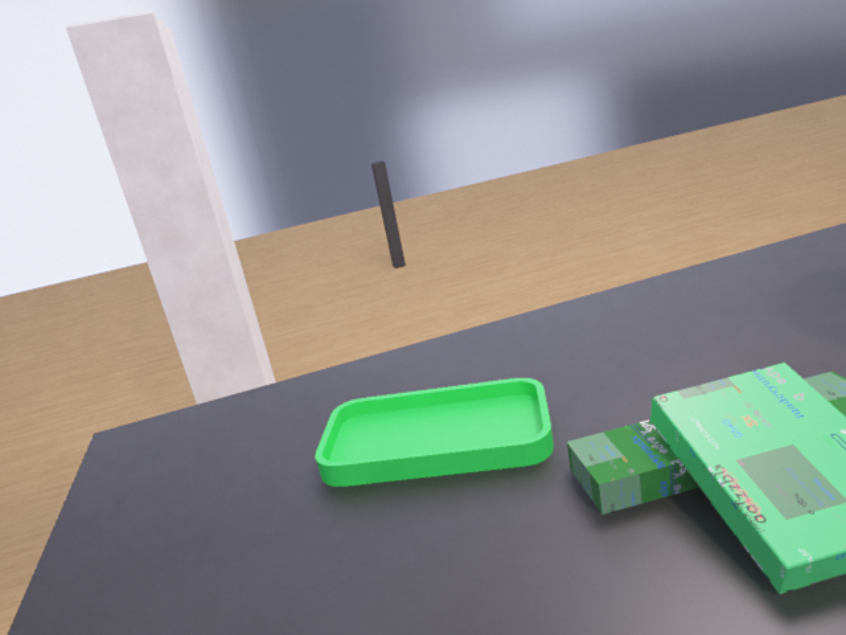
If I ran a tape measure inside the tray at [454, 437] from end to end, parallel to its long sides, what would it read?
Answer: 10.4 cm.
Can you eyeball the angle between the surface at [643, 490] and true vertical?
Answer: 0°.
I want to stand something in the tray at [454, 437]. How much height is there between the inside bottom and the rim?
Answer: 0.8 cm.
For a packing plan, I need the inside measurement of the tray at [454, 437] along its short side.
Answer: 5.6 cm.
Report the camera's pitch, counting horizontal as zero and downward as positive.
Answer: 21°.
